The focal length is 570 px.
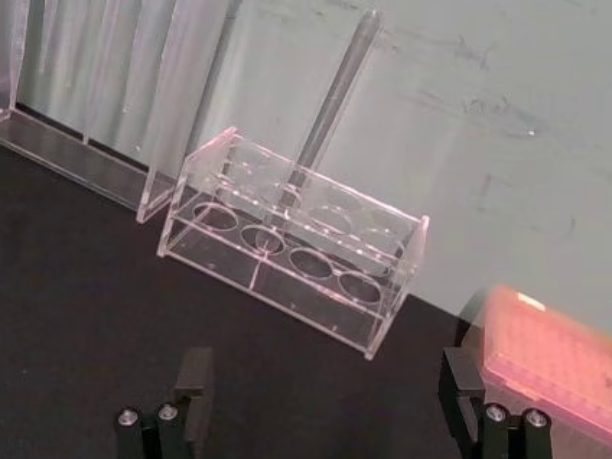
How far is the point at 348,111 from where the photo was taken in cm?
39.3

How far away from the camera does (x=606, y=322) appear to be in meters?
0.41

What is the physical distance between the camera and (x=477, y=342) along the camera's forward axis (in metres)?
0.37

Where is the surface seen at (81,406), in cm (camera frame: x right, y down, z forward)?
(-10.2, 8.0, 26.4)

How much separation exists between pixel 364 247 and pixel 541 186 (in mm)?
127

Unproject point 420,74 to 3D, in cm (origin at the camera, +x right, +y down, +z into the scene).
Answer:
(7.6, -10.2, 36.8)

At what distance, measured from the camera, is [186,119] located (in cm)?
42.8

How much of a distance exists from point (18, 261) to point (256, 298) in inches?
5.58

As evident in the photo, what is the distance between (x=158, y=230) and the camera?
390 millimetres

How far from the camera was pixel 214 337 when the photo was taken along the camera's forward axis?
329mm

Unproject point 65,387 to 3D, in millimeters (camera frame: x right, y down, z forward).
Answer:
(-112, 73, 269)

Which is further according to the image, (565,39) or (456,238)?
(456,238)

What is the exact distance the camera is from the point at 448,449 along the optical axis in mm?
325

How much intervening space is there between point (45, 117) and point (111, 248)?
0.17 meters

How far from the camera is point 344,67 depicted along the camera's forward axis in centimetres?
38.1

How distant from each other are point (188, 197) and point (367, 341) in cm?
16.1

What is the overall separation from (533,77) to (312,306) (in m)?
0.20

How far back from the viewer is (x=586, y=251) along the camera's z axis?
0.39 m

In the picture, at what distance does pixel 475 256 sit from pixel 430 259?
3.2cm
